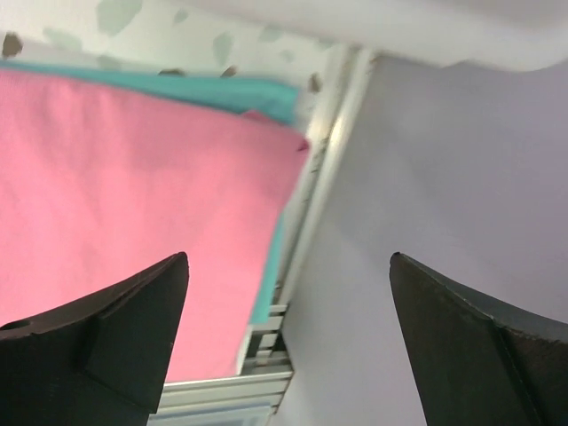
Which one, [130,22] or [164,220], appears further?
[164,220]

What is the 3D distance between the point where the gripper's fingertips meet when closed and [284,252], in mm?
182

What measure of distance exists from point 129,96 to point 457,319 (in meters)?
0.185

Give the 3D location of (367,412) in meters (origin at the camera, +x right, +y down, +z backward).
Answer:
(0.057, 0.143, -0.256)

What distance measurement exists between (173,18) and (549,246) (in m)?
0.208

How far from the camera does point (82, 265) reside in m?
0.223

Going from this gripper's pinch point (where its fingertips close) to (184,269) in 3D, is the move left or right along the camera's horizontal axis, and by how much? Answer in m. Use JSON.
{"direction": "left", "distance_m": 0.043}

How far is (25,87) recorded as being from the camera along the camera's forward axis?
6.51 inches

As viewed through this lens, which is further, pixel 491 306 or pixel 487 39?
pixel 487 39

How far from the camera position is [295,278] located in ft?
1.164

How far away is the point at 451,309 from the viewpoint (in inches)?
3.63

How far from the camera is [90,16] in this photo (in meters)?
0.172

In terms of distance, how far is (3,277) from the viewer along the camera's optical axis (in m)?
0.210

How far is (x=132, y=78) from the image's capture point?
0.188 m

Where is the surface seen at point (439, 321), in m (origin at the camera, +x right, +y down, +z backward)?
(0.042, 0.029, -0.099)

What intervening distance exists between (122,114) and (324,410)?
29.8 cm

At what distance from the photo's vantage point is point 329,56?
0.220 m

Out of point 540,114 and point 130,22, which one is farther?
point 130,22

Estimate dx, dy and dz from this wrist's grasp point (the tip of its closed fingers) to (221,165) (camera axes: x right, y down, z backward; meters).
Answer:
(-0.041, -0.050, -0.063)

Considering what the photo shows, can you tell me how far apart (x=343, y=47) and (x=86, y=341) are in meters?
0.215

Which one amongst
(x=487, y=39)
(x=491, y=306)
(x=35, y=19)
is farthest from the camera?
(x=35, y=19)

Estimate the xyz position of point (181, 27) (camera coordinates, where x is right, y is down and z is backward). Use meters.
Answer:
(-0.059, -0.102, -0.185)

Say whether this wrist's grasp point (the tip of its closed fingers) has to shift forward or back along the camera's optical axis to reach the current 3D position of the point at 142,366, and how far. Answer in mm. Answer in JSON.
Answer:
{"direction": "back", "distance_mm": 46}

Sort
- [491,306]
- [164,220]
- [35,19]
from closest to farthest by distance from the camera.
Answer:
[491,306]
[35,19]
[164,220]

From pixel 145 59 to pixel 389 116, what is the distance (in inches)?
6.13

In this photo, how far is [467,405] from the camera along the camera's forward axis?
8.4cm

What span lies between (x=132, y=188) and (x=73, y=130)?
1.71 inches
